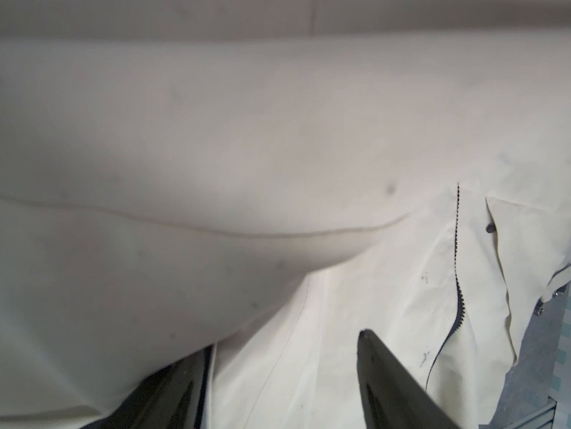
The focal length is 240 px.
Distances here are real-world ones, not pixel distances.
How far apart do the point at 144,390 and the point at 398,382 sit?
71 millimetres

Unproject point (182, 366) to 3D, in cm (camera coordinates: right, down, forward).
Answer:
(-3.3, 4.5, 7.6)

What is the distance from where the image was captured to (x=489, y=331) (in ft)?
1.226

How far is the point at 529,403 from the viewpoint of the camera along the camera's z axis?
0.520 metres

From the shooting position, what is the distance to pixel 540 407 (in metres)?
0.552

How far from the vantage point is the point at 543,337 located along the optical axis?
0.513 metres

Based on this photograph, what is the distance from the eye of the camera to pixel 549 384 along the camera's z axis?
1.831 ft

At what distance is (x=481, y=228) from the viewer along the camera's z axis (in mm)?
273

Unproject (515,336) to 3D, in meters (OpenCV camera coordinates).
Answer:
(0.406, 0.202, 0.439)

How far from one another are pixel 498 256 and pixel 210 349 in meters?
0.352

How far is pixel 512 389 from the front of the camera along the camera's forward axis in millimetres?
473

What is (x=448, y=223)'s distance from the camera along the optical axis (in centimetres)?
24.2

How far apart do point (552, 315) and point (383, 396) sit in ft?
2.302

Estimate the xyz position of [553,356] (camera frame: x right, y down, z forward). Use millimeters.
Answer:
(596, 297, 556)

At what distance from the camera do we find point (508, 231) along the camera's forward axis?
30.1 centimetres

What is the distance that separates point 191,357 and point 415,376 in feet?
0.973
